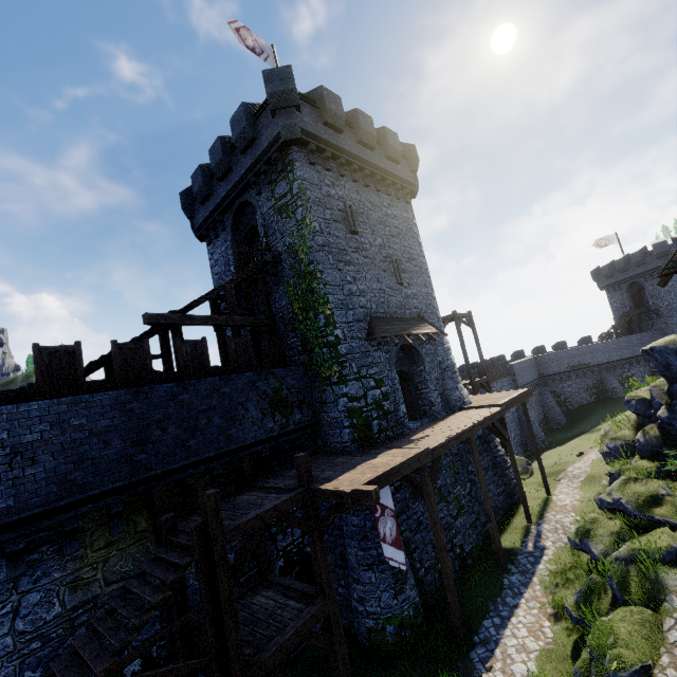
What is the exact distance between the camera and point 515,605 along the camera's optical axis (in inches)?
464

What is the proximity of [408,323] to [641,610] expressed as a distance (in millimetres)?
12769

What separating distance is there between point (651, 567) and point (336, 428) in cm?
1016

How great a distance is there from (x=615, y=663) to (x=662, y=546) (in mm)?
4032

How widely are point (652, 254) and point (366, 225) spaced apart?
43789 millimetres

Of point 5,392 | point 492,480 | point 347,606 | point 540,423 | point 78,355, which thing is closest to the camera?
point 5,392

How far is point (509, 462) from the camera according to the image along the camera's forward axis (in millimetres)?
19703

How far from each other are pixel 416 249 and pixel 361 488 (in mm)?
16019

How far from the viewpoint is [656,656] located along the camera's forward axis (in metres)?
7.30

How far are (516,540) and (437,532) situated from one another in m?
7.24

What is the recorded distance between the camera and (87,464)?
8.79 metres

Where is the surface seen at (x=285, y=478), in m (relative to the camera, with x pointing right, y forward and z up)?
(-1.86, 11.79, -4.88)

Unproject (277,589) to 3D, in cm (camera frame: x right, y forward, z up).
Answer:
(-194, 1080, -801)

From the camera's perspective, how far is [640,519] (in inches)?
448

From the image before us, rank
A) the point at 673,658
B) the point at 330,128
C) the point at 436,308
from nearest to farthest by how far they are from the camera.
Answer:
the point at 673,658, the point at 330,128, the point at 436,308

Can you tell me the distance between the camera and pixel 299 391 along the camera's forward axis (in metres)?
14.9

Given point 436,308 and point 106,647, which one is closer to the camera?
point 106,647

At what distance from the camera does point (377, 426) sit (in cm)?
1472

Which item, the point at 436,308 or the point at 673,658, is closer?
the point at 673,658

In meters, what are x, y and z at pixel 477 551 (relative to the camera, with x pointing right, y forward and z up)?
(6.39, 15.54, -9.78)

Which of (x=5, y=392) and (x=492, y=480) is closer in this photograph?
(x=5, y=392)

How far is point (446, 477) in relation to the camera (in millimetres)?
16266

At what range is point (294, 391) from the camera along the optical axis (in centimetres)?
1465
